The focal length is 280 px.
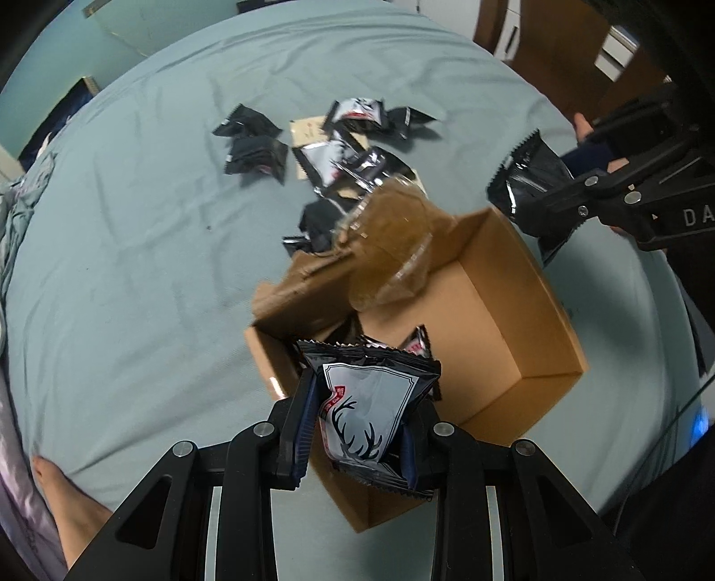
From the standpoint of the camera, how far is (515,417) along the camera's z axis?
0.153 metres

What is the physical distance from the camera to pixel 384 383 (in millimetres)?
93

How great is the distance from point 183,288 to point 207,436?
13.0 cm

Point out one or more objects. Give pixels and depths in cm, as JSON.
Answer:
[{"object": "blue-green bedsheet", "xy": [133, 268], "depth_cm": 21.5}, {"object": "open cardboard box", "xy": [492, 340], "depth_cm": 20.8}, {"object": "grey snack packet", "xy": [367, 416], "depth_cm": 9.1}]

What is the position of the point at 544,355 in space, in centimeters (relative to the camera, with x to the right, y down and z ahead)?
(13.9, 3.8, 16.5)

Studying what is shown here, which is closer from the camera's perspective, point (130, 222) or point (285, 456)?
point (285, 456)

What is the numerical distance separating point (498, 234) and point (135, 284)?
32.3 cm

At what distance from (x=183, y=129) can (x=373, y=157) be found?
0.908 ft

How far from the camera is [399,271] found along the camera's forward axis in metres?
0.161

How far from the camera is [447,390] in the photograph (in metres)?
0.198

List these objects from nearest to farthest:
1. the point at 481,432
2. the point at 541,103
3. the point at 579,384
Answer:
1. the point at 481,432
2. the point at 579,384
3. the point at 541,103

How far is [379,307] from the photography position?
8.30 inches

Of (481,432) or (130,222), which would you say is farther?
(130,222)

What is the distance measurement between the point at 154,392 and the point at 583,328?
42.6 centimetres

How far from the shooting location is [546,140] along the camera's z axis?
276mm

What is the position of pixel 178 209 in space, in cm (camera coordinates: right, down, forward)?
(-18.4, -9.8, 23.1)

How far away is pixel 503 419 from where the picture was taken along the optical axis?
0.161 meters

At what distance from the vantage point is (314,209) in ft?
0.661
